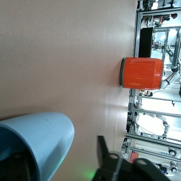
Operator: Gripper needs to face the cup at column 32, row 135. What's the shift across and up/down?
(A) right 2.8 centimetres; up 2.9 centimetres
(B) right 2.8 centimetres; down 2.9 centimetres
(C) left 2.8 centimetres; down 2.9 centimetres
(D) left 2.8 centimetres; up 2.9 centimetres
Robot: D
